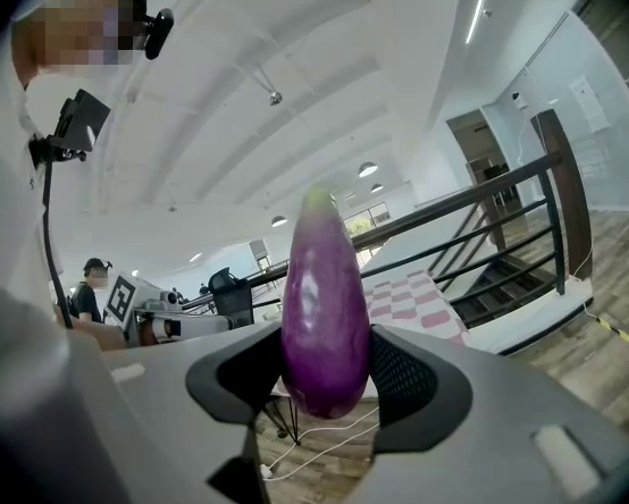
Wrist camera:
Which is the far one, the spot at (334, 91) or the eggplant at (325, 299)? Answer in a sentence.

Between the spot at (334, 91) and the eggplant at (325, 299), the more distant from the lens is the spot at (334, 91).

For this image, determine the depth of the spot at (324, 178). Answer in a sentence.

The distance between the lens and the spot at (324, 178) is 5.84 m.

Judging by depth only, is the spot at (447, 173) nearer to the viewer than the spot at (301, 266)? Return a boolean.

False

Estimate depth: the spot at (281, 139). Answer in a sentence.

Looking through the camera, the spot at (281, 139) is about 3.54 m away.

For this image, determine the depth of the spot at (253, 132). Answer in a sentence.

Seen from the camera, the spot at (253, 132) lies at a depth of 3.09 m.

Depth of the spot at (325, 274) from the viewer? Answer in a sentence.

The spot at (325, 274) has a depth from the camera of 0.09 m.

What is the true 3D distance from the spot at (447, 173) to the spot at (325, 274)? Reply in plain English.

Straight-line distance, the spot at (447, 173) to the spot at (325, 274): 3.95 m.

